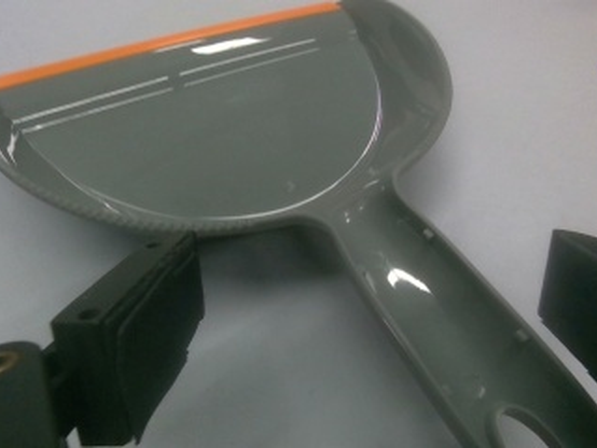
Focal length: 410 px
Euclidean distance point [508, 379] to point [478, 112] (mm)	137
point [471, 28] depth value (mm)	232
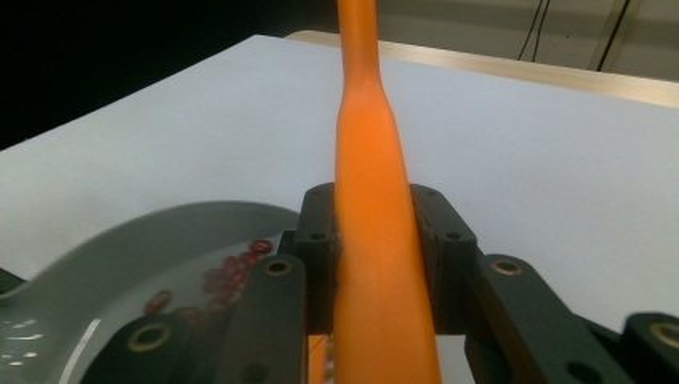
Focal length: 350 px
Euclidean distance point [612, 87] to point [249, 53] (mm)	444
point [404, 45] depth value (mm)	503
